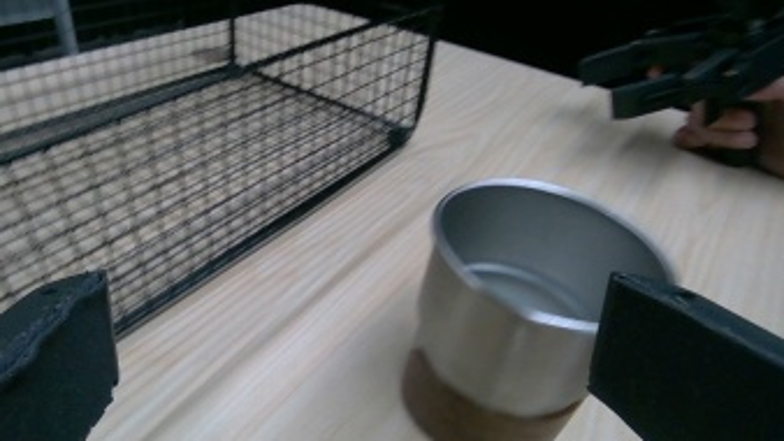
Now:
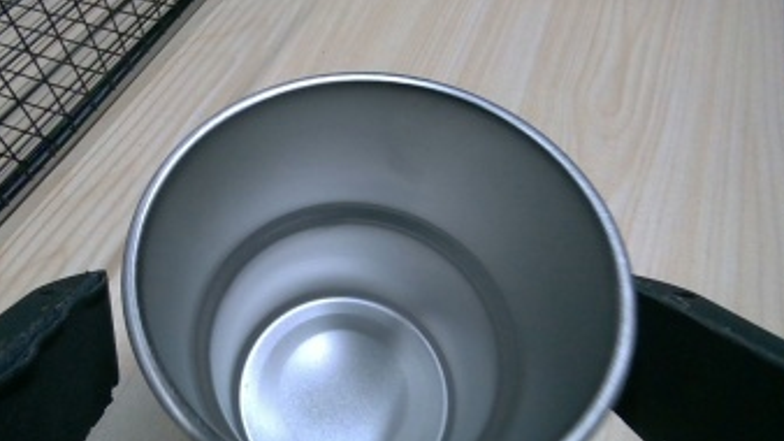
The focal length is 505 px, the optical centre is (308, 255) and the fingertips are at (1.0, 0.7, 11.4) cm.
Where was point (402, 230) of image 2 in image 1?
[535, 283]
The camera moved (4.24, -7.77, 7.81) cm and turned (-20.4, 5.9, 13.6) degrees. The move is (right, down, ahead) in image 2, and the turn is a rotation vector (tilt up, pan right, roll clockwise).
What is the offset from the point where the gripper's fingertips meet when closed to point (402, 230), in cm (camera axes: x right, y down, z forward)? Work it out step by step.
Same point in image 1: (535, 283)
Lens distortion: small
Corrected for the turn = (535, 283) rotated by (20.4, -5.9, -13.6) degrees = (466, 52)
Disparity in y = 52 − 230 = -178 px
Pixels from centre = 52 − 255 = -203 px
Depth = (focal length × move down − pixels from centre × move ahead) ÷ disparity = (505 × (-7.77) − (-203) × 7.81) ÷ (-178) = (-3923.85 − (-1585.43)) ÷ (-178) = -2338.42 ÷ (-178) = 13.1 cm
Right of the camera = (x − centre x) × depth ÷ focal length = (402 − 308) × 13.1 ÷ 505 = 2.4 cm
Down from the camera = (y − centre y) × depth ÷ focal length = (230 − 255) × 13.1 ÷ 505 = -0.6 cm
Offset = (right, down, depth) − fingertips = (2.4, -0.6, 13.1) − (1.0, 0.7, 11.4) = (1.4, -1.3, 1.7) cm
Would the fingertips close on that exact spot? no
